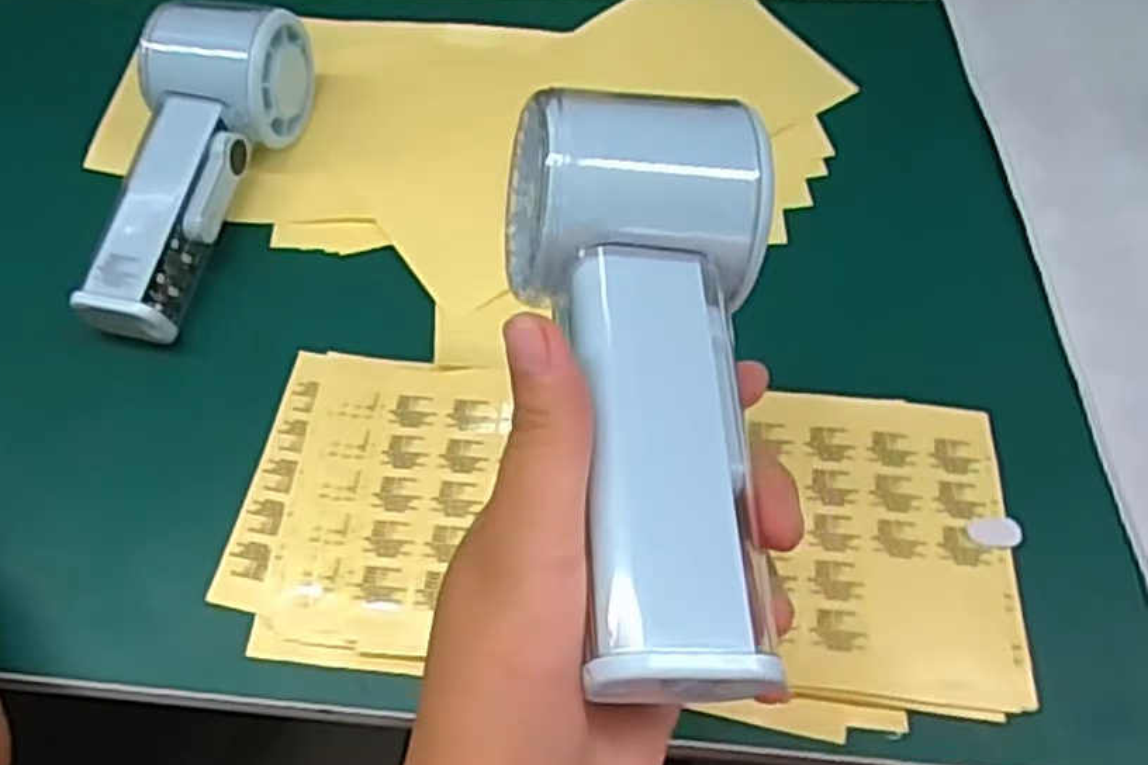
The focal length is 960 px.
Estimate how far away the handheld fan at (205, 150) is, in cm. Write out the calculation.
Edge pixels: (243, 4), (152, 345)
Real span ~ 14.7 cm
Span in pixels = sqrt((243 - 152)**2 + (345 - 4)**2) = 353 px
Depth = focal length * real span / span in pixels = 960 * 14.7 / 353 = 40.0 cm
